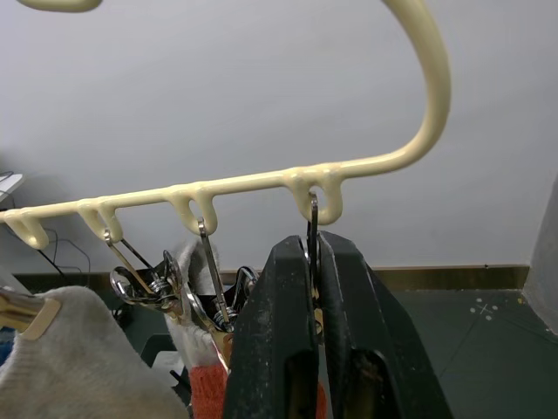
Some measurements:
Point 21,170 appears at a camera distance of 989 mm.
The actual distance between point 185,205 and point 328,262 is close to 69 mm.
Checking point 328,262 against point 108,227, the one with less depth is point 328,262.
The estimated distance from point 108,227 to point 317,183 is 93 mm.
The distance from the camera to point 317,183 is 106 mm.
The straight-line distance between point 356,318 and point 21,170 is 1212 mm.
